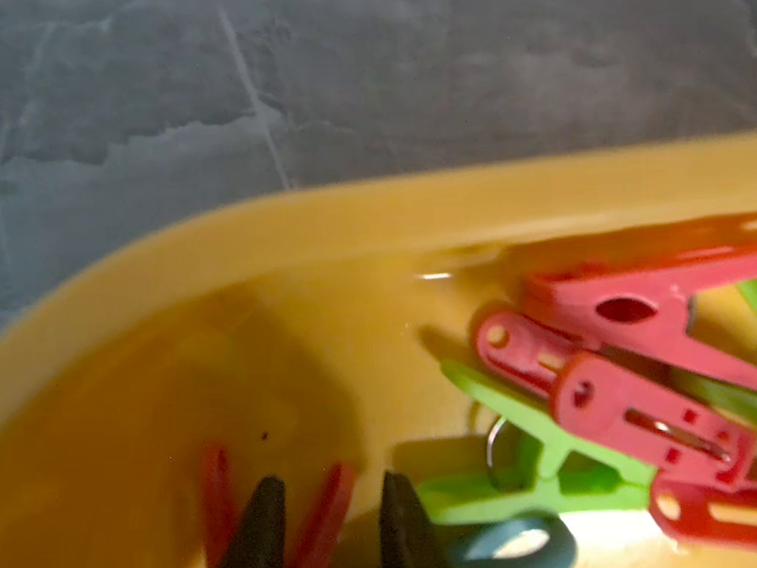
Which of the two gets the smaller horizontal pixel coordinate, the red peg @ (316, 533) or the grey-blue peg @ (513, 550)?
The red peg.
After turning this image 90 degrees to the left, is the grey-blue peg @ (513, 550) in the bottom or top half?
Top.
